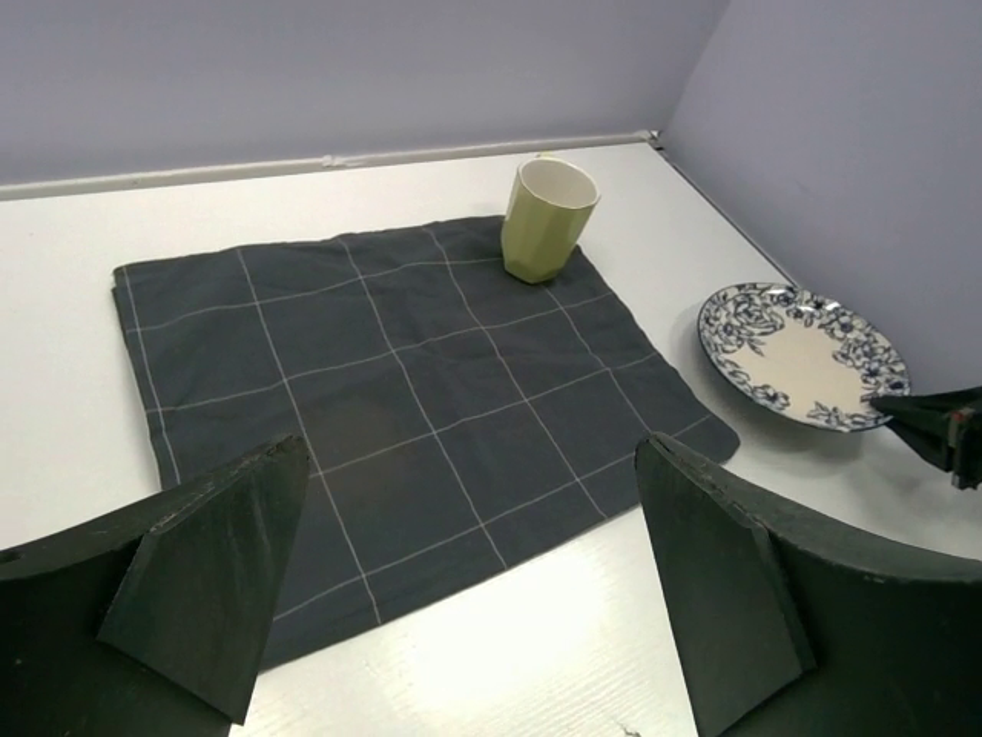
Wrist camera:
jaw tips to the cloth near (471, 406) forward along the gripper's pointing direction = 22.8 centimetres.
